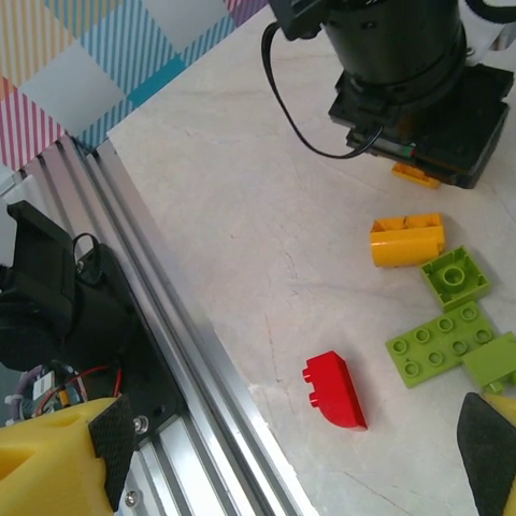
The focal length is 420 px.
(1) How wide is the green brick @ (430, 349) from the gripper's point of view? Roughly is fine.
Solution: The green brick @ (430, 349) measures 3 centimeters across.
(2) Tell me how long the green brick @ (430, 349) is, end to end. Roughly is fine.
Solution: A ruler laid along the green brick @ (430, 349) would read about 6 centimeters.
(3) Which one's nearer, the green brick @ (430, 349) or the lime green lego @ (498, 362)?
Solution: In this photo, of the green brick @ (430, 349) and the lime green lego @ (498, 362), the one closer to the camera is the lime green lego.
